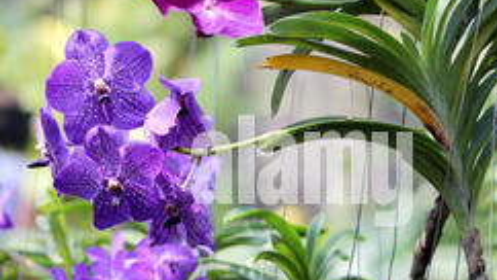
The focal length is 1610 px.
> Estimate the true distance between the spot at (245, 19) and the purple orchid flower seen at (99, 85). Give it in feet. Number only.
0.4
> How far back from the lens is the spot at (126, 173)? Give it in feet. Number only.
4.0
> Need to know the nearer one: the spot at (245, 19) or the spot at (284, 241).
spot at (245, 19)
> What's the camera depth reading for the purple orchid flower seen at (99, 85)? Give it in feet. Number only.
4.0
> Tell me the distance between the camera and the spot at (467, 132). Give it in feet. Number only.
4.2
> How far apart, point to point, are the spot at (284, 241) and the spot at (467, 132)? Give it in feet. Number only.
0.8
